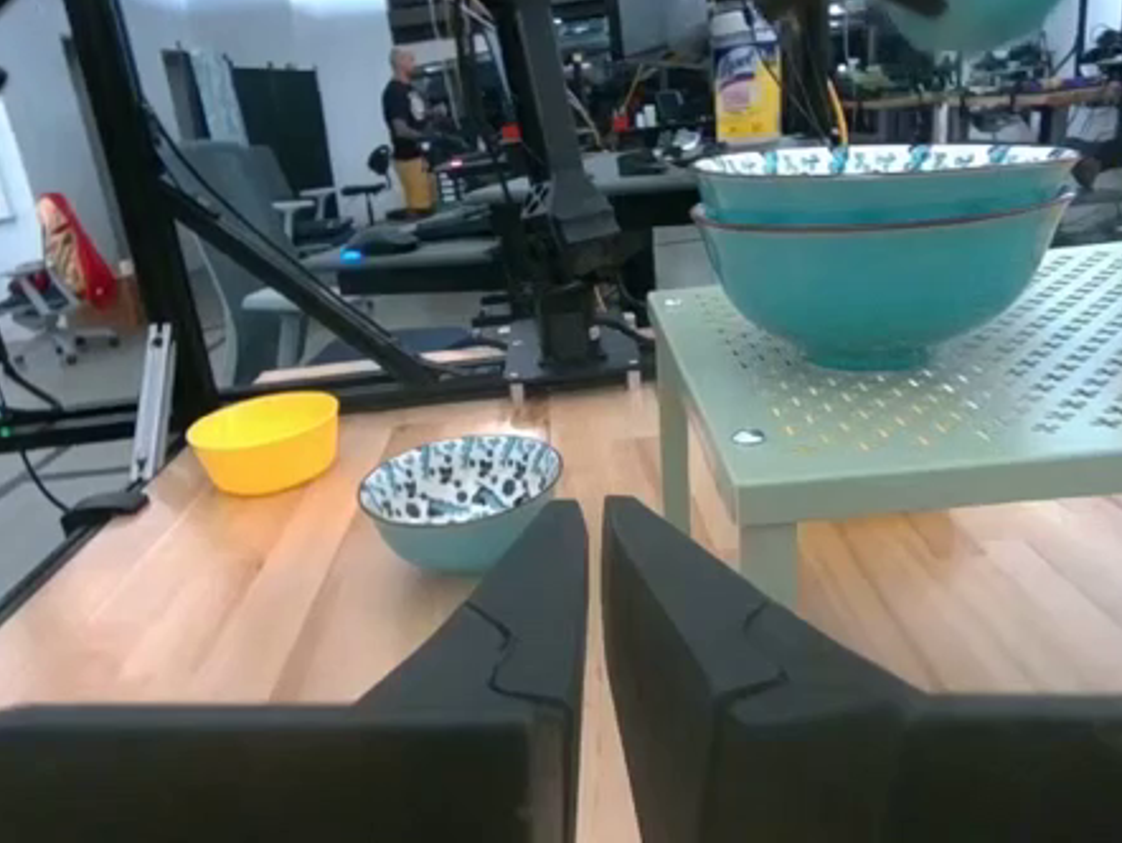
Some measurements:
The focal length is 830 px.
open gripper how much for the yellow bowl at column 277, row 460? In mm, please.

103 mm

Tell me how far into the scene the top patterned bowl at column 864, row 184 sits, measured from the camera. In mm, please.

227 mm

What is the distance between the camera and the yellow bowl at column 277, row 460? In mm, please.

618 mm

